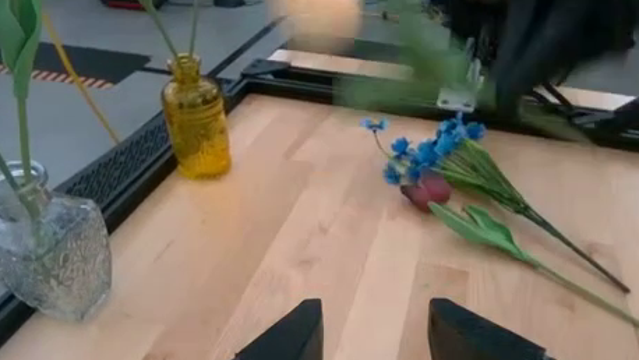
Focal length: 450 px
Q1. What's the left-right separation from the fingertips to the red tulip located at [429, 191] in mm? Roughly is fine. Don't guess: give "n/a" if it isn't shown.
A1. 87 mm right, approximately.

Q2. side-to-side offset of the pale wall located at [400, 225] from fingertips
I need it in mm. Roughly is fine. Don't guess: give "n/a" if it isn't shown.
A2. n/a

